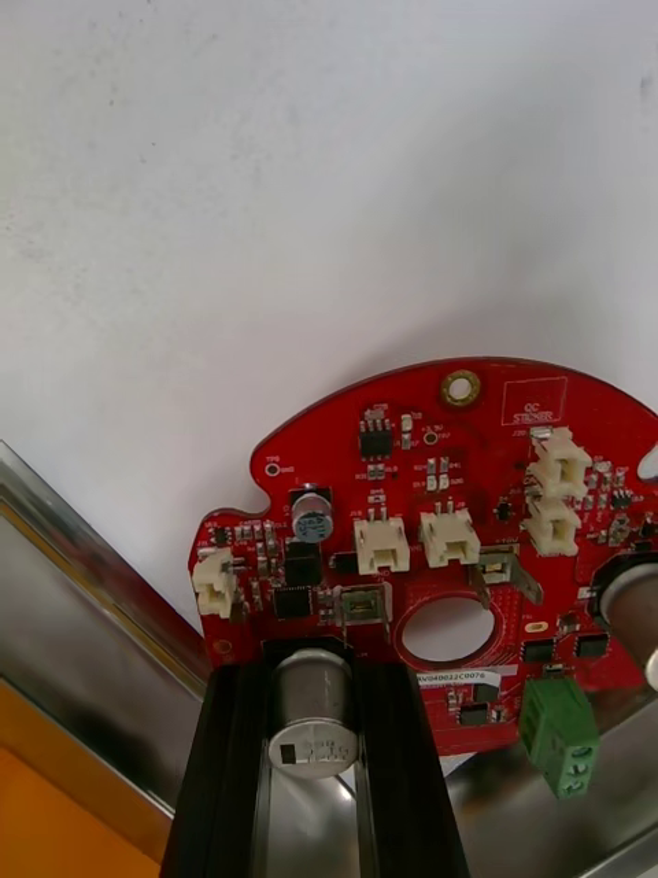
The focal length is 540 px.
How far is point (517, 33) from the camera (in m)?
0.10
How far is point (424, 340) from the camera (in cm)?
11.1
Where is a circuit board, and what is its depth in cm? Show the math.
Location: (520, 495)
Edges: (191, 556), (614, 556)
Size in the image = 614 - 191 = 423 px
Physical size ≈ 8.7 cm
Depth = focal length * physical size / size in the image = 540 * 8.7 / 423 = 11.1 cm
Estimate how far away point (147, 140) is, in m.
0.10
